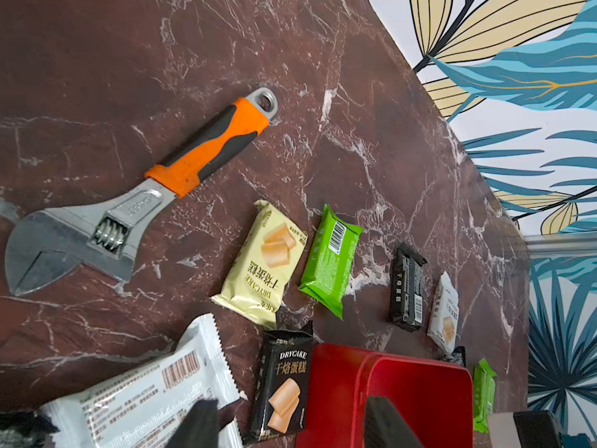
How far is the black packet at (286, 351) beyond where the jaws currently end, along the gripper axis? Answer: 11.7 cm
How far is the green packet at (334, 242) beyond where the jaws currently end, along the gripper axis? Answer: 19.7 cm
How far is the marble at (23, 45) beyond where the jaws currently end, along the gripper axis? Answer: 13.2 cm
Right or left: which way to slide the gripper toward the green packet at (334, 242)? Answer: right
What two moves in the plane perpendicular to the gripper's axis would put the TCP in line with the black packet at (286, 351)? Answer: left by 0.2 cm, then down by 10.4 cm
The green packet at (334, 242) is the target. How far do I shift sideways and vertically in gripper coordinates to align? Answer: right by 3.9 cm, then down by 6.9 cm
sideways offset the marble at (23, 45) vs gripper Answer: left by 13.5 cm
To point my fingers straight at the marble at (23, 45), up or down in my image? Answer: up
